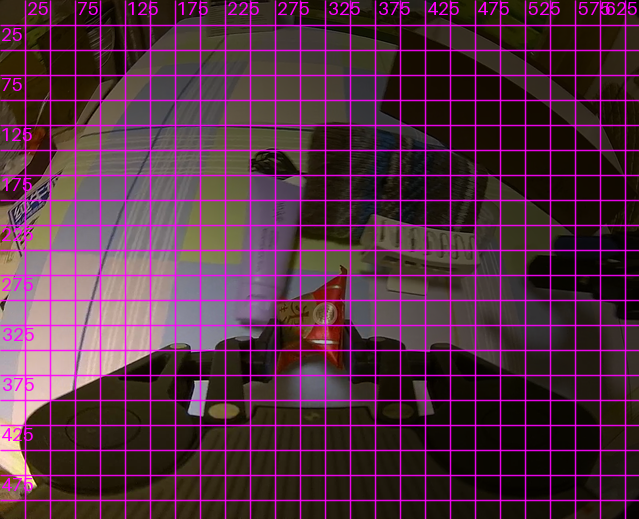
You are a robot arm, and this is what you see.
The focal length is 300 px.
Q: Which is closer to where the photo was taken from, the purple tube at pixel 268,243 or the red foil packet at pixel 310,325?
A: The red foil packet
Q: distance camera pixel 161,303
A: 20.0 centimetres
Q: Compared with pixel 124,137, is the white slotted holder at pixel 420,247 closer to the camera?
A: Yes
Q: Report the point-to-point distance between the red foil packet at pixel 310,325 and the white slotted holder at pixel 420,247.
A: 10.1 centimetres
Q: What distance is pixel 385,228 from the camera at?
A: 19.4 centimetres
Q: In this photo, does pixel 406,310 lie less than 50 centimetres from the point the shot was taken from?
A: Yes
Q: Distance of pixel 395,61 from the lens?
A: 27.5 centimetres
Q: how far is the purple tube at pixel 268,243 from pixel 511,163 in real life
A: 29.8 centimetres
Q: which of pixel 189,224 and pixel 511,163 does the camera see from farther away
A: Pixel 511,163
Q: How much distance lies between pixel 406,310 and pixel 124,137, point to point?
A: 35.4 centimetres
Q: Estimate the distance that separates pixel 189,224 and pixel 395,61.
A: 27.8 centimetres
